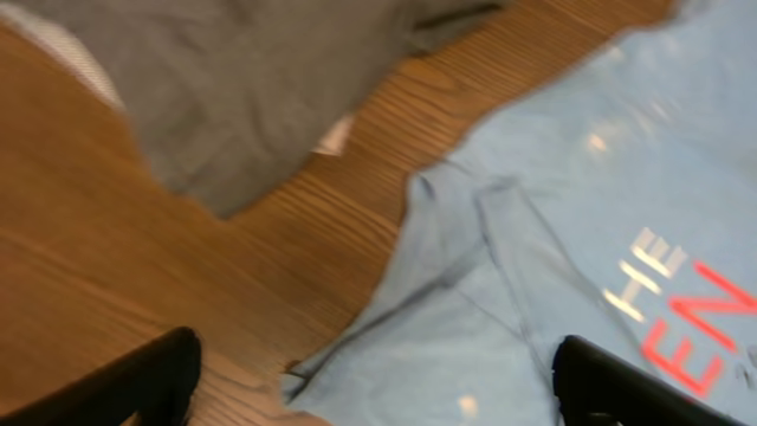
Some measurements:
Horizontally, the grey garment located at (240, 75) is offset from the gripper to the left.
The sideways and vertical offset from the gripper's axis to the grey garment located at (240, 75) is 86 mm to the left and 45 mm up.
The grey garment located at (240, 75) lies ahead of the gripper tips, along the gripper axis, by 181 mm.
